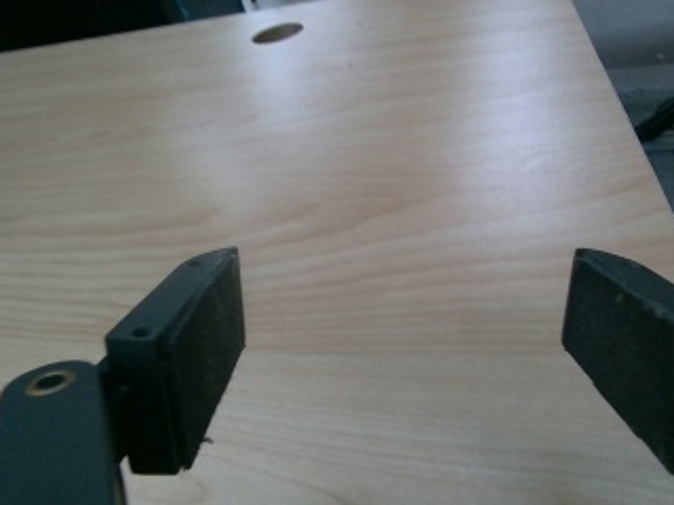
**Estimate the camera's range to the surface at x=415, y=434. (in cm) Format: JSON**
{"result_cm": 13.1}

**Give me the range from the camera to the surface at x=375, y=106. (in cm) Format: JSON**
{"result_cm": 27.7}

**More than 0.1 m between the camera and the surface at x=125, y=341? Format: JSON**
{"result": false}

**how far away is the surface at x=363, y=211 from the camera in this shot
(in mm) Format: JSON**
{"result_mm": 208}

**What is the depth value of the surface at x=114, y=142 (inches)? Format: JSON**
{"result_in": 12.8}

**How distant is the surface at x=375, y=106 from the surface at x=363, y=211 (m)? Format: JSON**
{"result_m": 0.099}

